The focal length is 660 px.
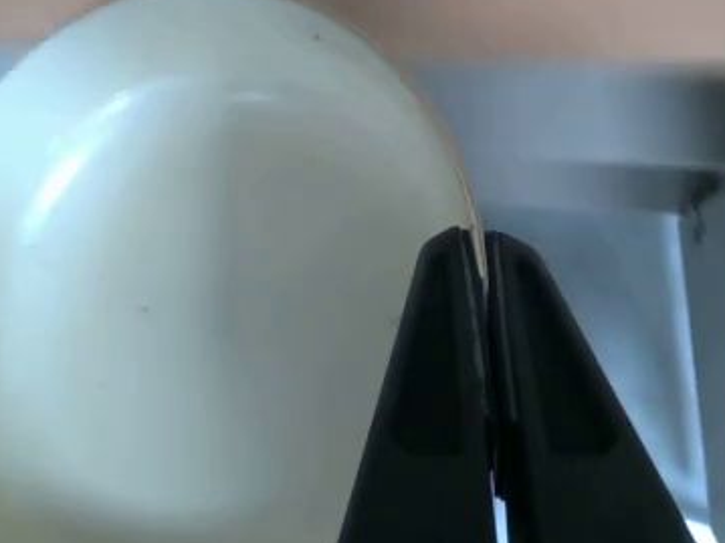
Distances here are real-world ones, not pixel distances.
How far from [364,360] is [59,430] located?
80 mm

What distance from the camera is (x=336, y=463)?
15.9 cm

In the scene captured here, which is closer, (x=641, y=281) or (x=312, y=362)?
(x=312, y=362)

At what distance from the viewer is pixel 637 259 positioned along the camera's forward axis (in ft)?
2.914

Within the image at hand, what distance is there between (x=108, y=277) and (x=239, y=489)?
0.211 feet

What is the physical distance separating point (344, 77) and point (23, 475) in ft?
0.406

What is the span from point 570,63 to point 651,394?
802 millimetres

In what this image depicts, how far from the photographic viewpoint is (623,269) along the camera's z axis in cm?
89.4

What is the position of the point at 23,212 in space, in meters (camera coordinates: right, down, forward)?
(-0.086, -0.015, 0.178)

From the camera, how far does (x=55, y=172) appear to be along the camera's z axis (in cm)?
17.8

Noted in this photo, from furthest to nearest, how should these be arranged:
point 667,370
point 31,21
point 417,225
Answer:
point 667,370 → point 31,21 → point 417,225

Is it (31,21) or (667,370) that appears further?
(667,370)

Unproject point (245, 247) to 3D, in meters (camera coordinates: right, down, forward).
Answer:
(-0.029, -0.006, 0.171)

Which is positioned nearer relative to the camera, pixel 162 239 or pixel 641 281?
pixel 162 239

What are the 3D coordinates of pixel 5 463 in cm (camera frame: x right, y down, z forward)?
(-8.6, 4.7, 16.9)

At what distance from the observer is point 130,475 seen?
0.559 feet

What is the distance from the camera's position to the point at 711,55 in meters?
0.180

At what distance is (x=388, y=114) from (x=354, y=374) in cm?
6.2

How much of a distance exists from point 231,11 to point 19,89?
5.6cm

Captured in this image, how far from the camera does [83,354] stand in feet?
0.583

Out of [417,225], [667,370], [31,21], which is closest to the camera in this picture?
[417,225]

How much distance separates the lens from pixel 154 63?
167 millimetres

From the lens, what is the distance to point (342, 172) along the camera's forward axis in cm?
16.0
